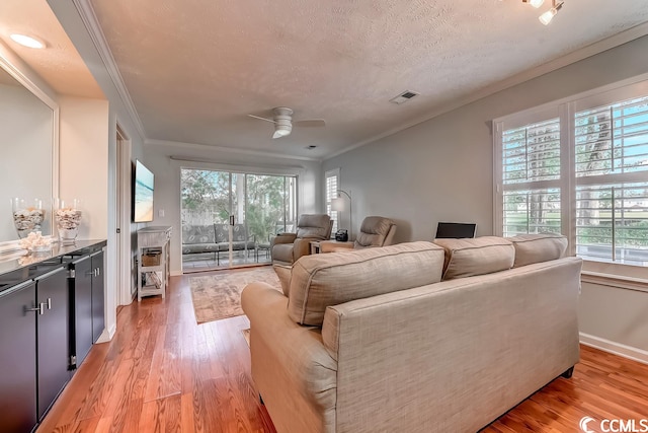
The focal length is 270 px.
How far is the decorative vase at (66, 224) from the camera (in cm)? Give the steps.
Edge pixels: (64, 200), (65, 244)
True size ≈ 32.7 cm
Size in pixels = √((65 − 64)² + (244 − 200)²) = 44 px
Depth = focal length × true size / size in pixels = 270 × 32.7 / 44 = 200.7 cm
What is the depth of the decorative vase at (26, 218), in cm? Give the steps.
Edge pixels: (21, 199), (21, 238)
True size ≈ 26.1 cm
Size in pixels = 238 − 199 = 39 px
Depth = focal length × true size / size in pixels = 270 × 26.1 / 39 = 180.7 cm
